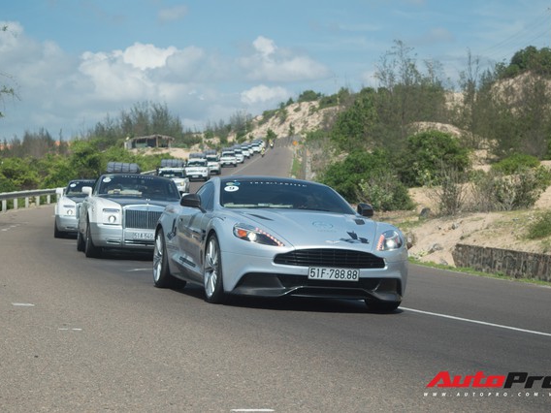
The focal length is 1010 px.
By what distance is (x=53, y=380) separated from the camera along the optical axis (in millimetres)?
6823

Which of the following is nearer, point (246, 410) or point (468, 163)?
point (246, 410)

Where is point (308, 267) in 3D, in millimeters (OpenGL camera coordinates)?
(357, -647, -10734)

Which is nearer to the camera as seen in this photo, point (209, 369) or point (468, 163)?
point (209, 369)

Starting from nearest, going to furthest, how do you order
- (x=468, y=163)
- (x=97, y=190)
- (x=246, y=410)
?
(x=246, y=410), (x=97, y=190), (x=468, y=163)

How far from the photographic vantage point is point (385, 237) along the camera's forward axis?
445 inches

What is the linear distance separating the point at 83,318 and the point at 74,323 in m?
0.40

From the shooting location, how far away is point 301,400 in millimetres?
6293

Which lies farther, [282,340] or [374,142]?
[374,142]

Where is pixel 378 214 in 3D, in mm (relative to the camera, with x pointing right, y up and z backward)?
(3757, -300, -36555)

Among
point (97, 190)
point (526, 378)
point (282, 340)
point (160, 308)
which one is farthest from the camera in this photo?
point (97, 190)

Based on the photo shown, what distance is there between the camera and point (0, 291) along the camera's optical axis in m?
12.9

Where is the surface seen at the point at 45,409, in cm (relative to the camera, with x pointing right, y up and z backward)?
(-136, -120, -592)

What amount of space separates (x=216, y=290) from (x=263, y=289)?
744 millimetres

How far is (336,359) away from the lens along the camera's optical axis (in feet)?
26.0

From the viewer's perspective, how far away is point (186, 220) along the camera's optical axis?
12.9 metres

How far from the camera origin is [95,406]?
601 cm

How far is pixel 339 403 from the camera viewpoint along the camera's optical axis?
20.4ft

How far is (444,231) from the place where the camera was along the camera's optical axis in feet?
86.6

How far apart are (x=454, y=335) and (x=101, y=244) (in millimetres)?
11146

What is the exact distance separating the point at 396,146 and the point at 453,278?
126 ft

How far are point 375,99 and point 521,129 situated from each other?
30.2ft

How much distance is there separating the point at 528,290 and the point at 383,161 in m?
31.2
